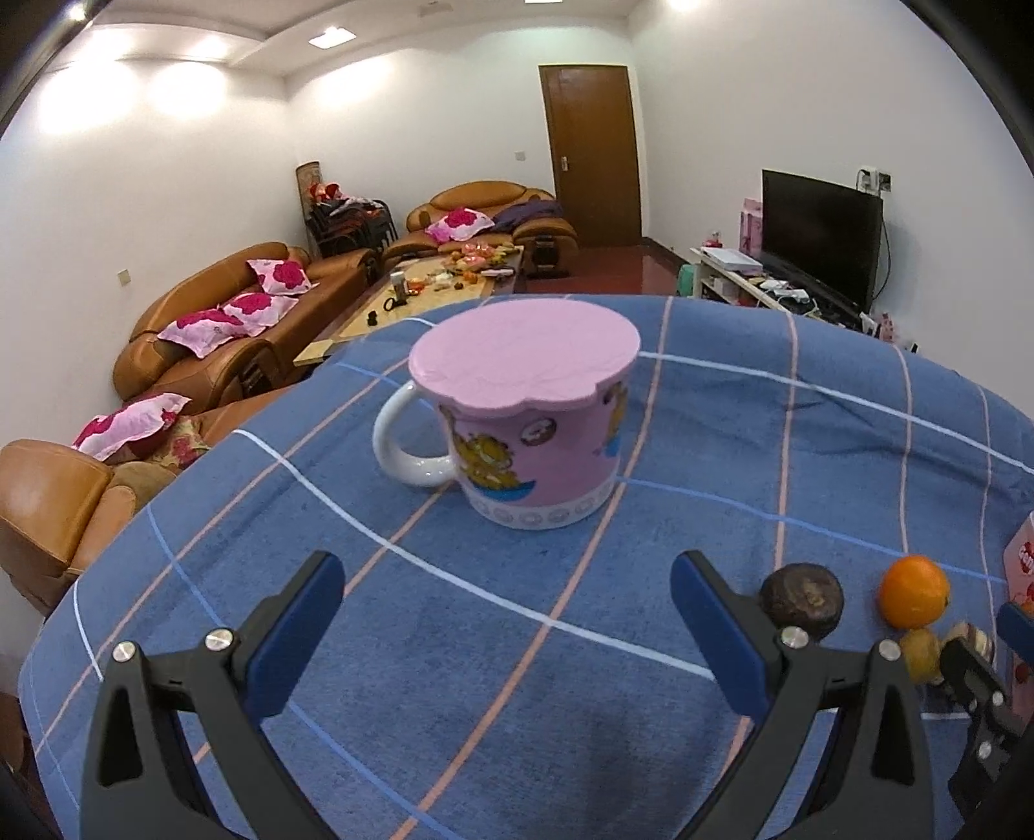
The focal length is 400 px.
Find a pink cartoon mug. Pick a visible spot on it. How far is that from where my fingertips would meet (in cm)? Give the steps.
Where the fingertips would meet: pixel (504, 545), depth: about 13.1 cm
Pink cartoon mug: pixel (537, 453), depth: about 15.5 cm
Forward = object depth - fingertip depth = 15.5 - 13.1 = 2.4 cm
Right of the fingertips: about 1.3 cm
Down from the fingertips: about -3.0 cm
Total distance = sqrt(forward^2 + right^2 + down^2) = sqrt(2.4^2 + 1.3^2 + (-3.0)^2) = 4.1 cm
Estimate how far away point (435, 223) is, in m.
2.972
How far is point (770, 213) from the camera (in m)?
1.339
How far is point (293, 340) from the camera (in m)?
1.907
